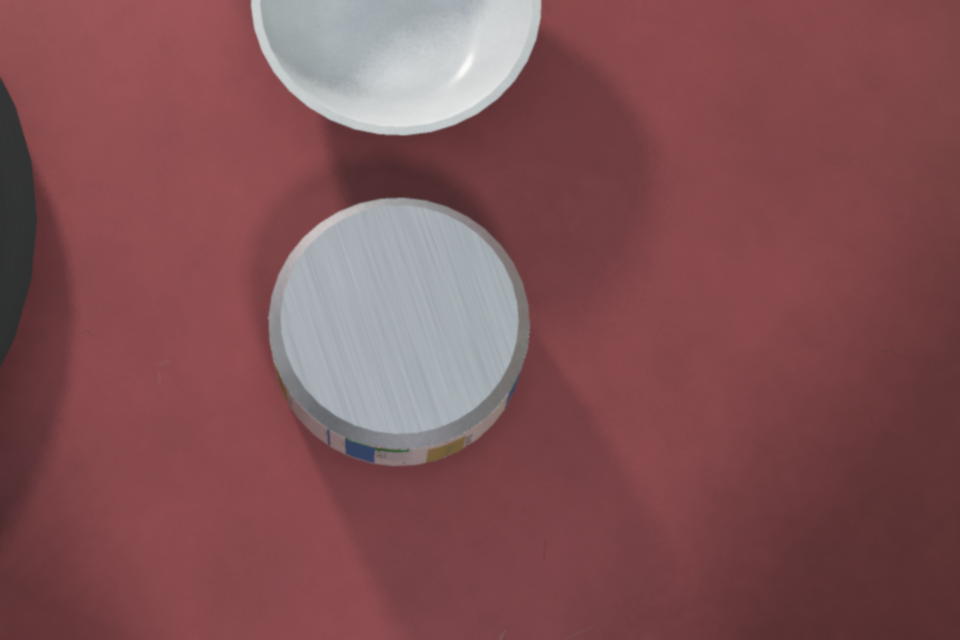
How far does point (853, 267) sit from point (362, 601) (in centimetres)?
20.6

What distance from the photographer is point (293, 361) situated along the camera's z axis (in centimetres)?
64.7

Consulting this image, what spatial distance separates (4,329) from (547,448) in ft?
0.605

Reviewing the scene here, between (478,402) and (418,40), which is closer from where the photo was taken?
(478,402)

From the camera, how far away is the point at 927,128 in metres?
0.720

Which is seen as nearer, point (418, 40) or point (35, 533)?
point (35, 533)

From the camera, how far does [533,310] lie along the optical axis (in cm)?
69.3

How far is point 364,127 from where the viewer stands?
676 mm

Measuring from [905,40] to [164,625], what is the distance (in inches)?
13.13

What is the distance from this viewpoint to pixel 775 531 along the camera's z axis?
0.677 m

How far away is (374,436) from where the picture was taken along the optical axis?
25.34 inches

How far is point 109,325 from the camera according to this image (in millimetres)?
683

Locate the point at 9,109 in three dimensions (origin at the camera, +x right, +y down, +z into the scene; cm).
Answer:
(-16.0, -7.2, 68.6)

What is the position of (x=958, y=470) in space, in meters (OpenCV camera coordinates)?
(0.163, 0.051, 0.686)

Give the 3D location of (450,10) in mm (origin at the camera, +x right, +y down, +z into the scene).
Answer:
(-10, -110, 718)

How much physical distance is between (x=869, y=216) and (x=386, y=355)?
18.4cm

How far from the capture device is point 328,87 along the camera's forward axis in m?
0.701

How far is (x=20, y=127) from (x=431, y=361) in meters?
0.165

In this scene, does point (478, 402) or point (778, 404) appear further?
point (778, 404)

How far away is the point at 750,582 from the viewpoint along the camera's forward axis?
2.203 feet

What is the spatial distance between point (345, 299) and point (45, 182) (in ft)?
0.398
